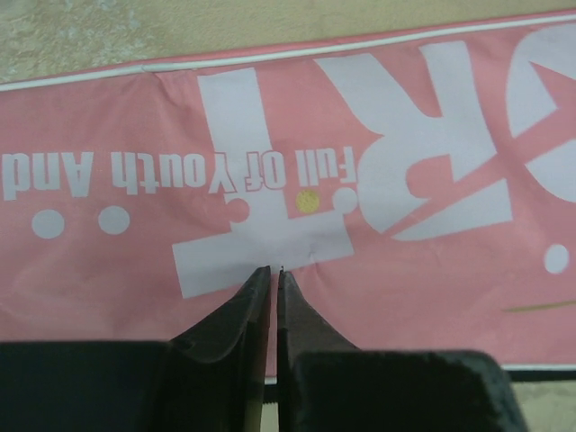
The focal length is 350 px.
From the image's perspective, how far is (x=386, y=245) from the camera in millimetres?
177

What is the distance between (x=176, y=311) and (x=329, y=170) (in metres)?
0.099

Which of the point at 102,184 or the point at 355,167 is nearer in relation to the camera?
the point at 102,184

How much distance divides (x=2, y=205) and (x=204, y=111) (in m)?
0.096

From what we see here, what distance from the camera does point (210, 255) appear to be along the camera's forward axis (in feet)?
0.536

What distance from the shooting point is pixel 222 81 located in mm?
175

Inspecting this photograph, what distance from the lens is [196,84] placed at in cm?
17.3

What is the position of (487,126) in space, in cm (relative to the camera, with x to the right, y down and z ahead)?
(10.4, -5.0, 18.7)

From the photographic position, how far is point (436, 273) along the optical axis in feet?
0.588

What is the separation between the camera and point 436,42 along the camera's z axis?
7.56 inches

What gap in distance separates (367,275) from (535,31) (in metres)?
0.170

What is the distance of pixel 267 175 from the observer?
0.169 meters

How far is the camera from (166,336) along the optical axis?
0.159 m

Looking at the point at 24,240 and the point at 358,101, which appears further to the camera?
the point at 358,101

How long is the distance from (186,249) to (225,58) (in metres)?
0.098

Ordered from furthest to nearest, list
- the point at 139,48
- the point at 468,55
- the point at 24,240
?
the point at 468,55 > the point at 139,48 > the point at 24,240

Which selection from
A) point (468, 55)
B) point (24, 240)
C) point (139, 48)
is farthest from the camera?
point (468, 55)

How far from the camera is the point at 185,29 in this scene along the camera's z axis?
0.573 feet

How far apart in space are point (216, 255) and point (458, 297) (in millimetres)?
126

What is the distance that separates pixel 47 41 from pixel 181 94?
0.065 m

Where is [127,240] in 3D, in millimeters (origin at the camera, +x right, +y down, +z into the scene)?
(-74, 10, 155)

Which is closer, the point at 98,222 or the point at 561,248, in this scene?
the point at 98,222

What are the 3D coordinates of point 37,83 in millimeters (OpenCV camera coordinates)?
(-120, -63, 162)
